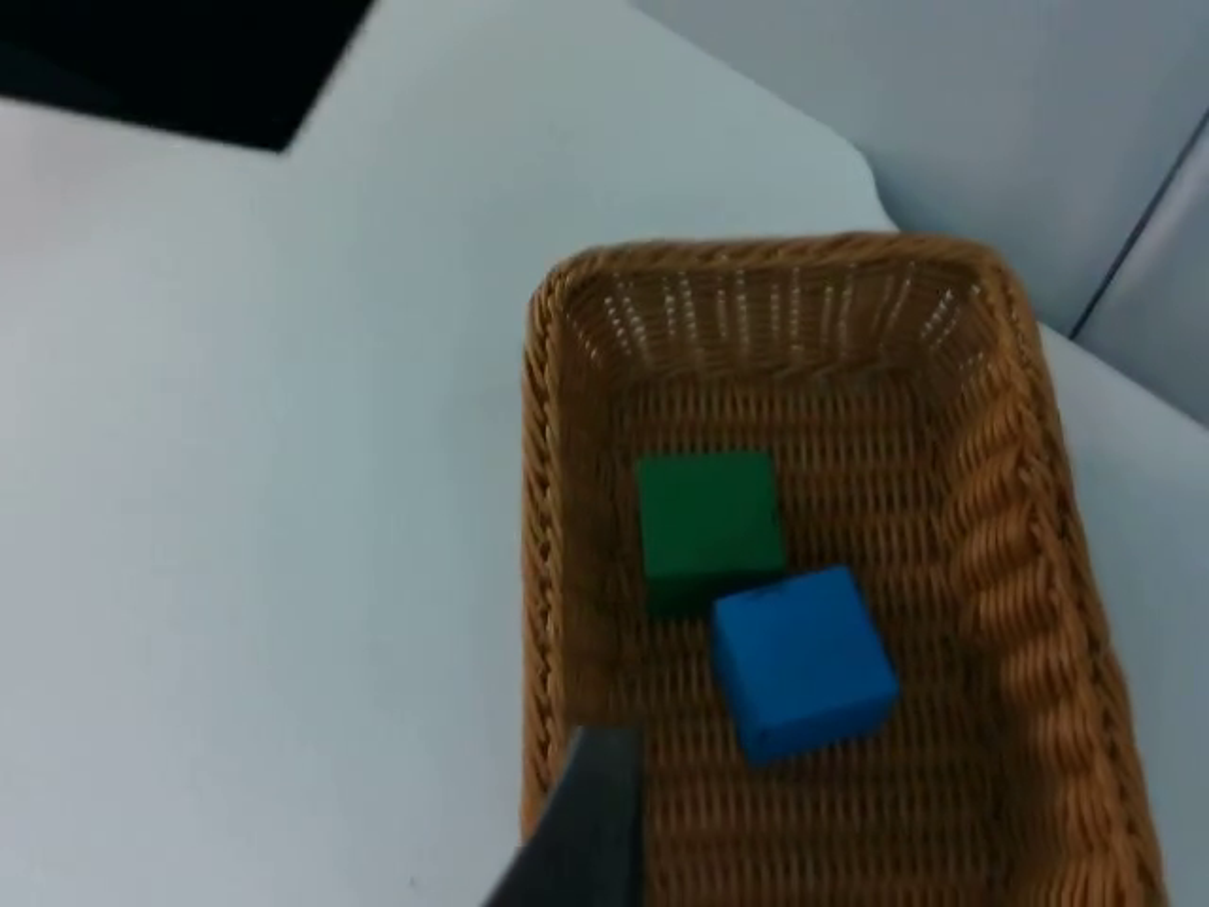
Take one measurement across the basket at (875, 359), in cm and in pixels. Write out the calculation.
Actual size: about 19.5 cm
Opposite edges: (524, 571), (1089, 569)
Size in pixels = sqrt((1089 - 524)^2 + (571 - 569)^2) = 565 px
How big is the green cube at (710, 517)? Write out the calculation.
Actual size: about 5.2 cm
Opposite edges: (705, 454), (717, 595)
Size in pixels = sqrt((717 - 705)^2 + (595 - 454)^2) = 142 px
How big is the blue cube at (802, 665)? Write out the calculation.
Actual size: about 6.2 cm
Opposite edges: (778, 583), (826, 744)
Size in pixels = sqrt((826 - 778)^2 + (744 - 583)^2) = 168 px
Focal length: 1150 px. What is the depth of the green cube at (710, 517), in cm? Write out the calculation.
Depth = focal length * actual size / size in pixels = 1150 * 5.2 / 142 = 42.1 cm
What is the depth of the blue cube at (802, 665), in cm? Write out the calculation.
Depth = focal length * actual size / size in pixels = 1150 * 6.2 / 168 = 42.4 cm
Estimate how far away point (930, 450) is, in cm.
47.7
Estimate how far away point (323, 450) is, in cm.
50.2
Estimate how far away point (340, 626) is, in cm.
46.8
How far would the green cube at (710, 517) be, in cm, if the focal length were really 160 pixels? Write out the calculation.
Depth = focal length * actual size / size in pixels = 160 * 5.2 / 142 = 5.9 cm
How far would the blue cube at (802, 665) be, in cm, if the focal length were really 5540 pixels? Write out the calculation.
Depth = focal length * actual size / size in pixels = 5540 * 6.2 / 168 = 204.5 cm
